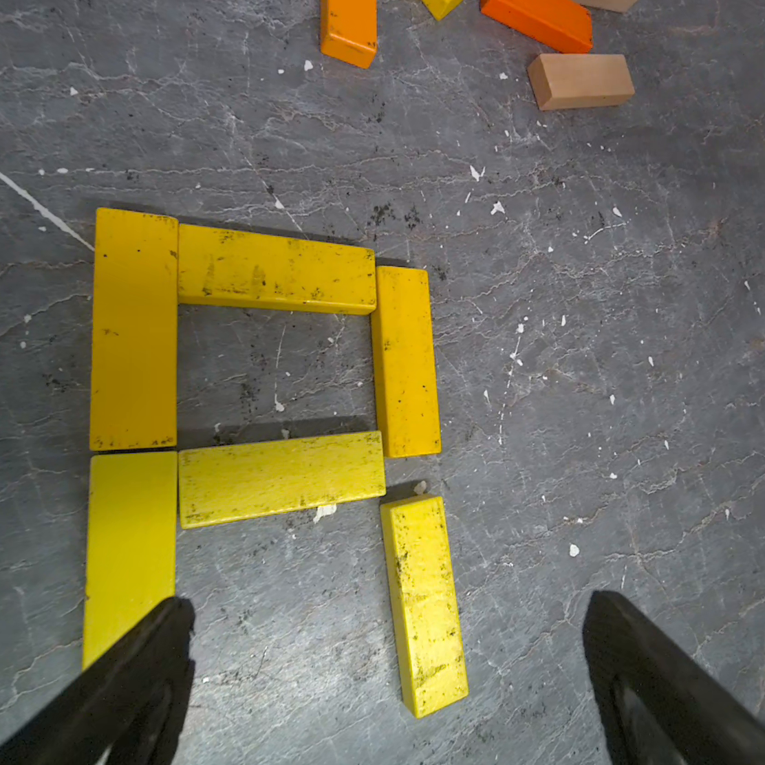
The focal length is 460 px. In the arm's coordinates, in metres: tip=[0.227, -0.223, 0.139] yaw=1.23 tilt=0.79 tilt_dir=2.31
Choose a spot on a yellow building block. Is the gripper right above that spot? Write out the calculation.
Yellow building block: pixel (289, 475)
Spot straight below the gripper: (269, 546)
Error right in the picture ≈ 0.004 m
Error up in the picture ≈ 0.030 m
Picture right, in the arm's axes = (cos(yaw), sin(yaw)) = (cos(1.23), sin(1.23)) = (0.334, 0.942)
Picture up, in the arm's axes = (-sin(yaw), cos(yaw)) = (-0.942, 0.334)
Move = error right × picture right + error up × picture up = 0.004 × (0.334, 0.942) + 0.030 × (-0.942, 0.334) = (-0.027, 0.014) m
Target = tip + move = (0.227, -0.223) + (-0.027, 0.014) = (0.200, -0.209) m
Distance to move = √((-0.027)² + 0.014²) = 0.030 m
Lined up (within 0.02 m)? 0.030 ≥ 0.02, so no
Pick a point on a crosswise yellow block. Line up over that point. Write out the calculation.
Crosswise yellow block: pixel (133, 481)
Spot straight below the gripper: (269, 546)
Error right in the picture ≈ -0.056 m
Error up in the picture ≈ 0.028 m
Picture right, in the arm's axes = (cos(yaw), sin(yaw)) = (cos(1.23), sin(1.23)) = (0.334, 0.942)
Picture up, in the arm's axes = (-sin(yaw), cos(yaw)) = (-0.942, 0.334)
Move = error right × picture right + error up × picture up = -0.056 × (0.334, 0.942) + 0.028 × (-0.942, 0.334) = (-0.045, -0.043) m
Target = tip + move = (0.227, -0.223) + (-0.045, -0.043) = (0.182, -0.266) m
Distance to move = √((-0.045)² + (-0.043)²) = 0.062 m
Lined up before the move (within 0.02 m)? 0.062 ≥ 0.02, so no
